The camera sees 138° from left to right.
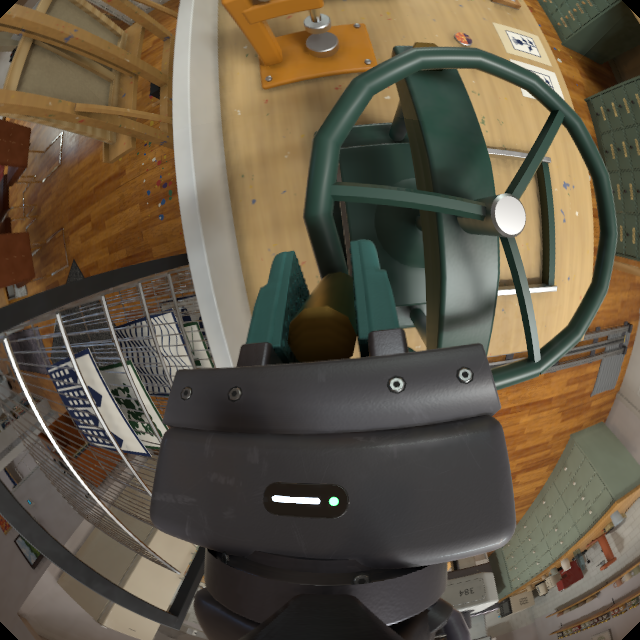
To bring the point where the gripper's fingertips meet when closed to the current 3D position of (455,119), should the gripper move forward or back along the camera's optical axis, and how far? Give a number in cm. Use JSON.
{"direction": "forward", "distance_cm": 3.2}

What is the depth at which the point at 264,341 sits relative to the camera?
3.40 inches

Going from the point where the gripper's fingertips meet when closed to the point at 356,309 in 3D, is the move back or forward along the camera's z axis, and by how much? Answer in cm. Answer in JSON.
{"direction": "back", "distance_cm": 3.8}

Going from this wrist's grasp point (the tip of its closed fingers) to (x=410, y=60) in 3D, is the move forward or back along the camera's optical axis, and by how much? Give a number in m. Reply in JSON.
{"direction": "back", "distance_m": 0.029}

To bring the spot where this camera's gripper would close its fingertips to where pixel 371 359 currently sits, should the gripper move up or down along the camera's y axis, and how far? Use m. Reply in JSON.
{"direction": "down", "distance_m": 0.032}

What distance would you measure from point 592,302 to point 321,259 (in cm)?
21.7

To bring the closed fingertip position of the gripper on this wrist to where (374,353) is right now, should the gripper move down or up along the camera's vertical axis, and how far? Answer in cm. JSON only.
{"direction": "down", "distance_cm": 3.2}

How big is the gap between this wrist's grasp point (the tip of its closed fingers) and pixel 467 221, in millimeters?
121

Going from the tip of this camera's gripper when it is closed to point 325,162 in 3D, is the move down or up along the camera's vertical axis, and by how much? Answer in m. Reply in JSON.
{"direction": "up", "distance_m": 0.067}

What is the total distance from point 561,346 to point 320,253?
0.645ft

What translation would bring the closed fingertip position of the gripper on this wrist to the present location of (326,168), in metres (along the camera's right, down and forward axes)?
(-0.001, -0.064, 0.004)

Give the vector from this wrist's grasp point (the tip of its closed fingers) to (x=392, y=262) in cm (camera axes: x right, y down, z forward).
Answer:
(10.6, -6.6, 25.7)

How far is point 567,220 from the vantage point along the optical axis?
0.39 m

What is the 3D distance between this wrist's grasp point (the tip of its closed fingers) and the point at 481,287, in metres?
0.16

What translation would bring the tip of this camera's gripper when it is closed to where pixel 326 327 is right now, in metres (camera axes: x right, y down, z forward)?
(-0.003, 0.024, -0.042)

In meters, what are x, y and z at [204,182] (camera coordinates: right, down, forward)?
(-0.200, -0.238, 0.387)

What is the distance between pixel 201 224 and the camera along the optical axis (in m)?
0.38

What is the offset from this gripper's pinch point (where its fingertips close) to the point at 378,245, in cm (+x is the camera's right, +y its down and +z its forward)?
(8.3, -9.0, 25.2)

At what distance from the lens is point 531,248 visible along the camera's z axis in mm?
427

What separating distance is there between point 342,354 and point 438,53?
19.3 centimetres
